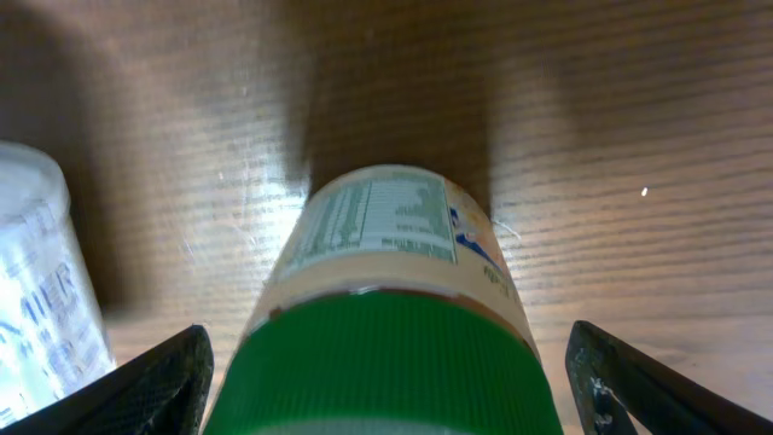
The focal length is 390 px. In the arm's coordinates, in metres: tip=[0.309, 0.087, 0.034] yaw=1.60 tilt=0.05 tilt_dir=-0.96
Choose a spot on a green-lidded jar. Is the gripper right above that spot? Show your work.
Green-lidded jar: at (384, 255)
Where the gripper would land: (388, 254)
Error right in the picture ≈ 0.001 m
Error up in the picture ≈ 0.032 m
Picture right, in the arm's axes = (cos(yaw), sin(yaw)) = (cos(1.60), sin(1.60)) = (-0.029, 1.000)
Picture up, in the arm's axes = (-sin(yaw), cos(yaw)) = (-1.000, -0.029)
Move = error right · picture right + error up · picture up = 0.001 · (-0.029, 1.000) + 0.032 · (-1.000, -0.029) = (-0.032, 0.000) m
New position = tip + move = (0.309, 0.087) + (-0.032, 0.000) = (0.277, 0.087) m
Distance to move = √((-0.032)² + 0.000²) = 0.032 m
Lined up (within 0.02 m)? 0.032 ≥ 0.02, so no
